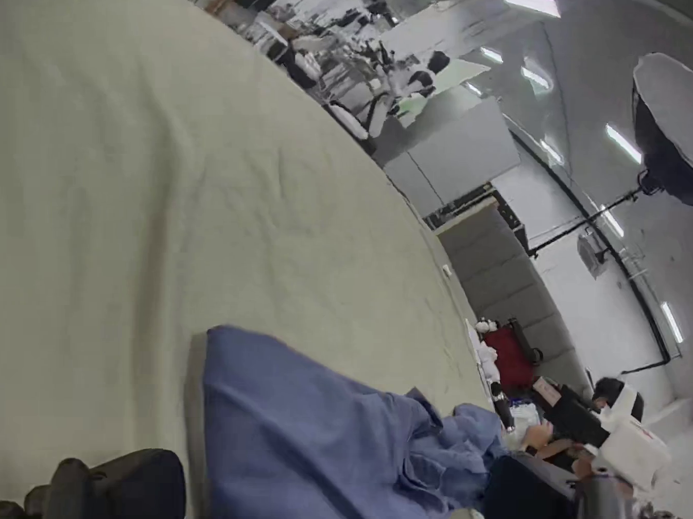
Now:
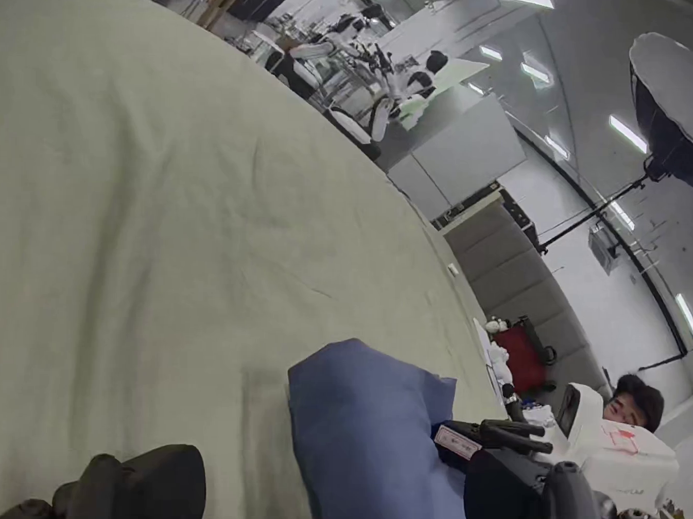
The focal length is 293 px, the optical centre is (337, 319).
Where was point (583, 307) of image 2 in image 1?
[569, 311]
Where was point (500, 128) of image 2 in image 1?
[497, 131]
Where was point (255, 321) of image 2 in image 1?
[295, 329]
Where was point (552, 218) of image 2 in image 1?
[543, 223]
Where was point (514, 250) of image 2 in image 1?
[506, 254]
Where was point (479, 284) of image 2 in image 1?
[470, 285]
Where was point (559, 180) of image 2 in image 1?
[552, 184]
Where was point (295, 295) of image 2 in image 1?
[324, 303]
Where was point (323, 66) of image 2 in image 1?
[322, 58]
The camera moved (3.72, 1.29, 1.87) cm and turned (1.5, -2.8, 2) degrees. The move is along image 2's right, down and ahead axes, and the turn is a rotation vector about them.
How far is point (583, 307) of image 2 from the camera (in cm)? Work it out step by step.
Same point in image 1: (569, 311)
Lens distortion: too large to triangulate
Estimated depth ≈ 502.3 cm
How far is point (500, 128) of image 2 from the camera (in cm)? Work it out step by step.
Same point in image 1: (497, 131)
Lens distortion: too large to triangulate
Estimated depth ≈ 252.8 cm
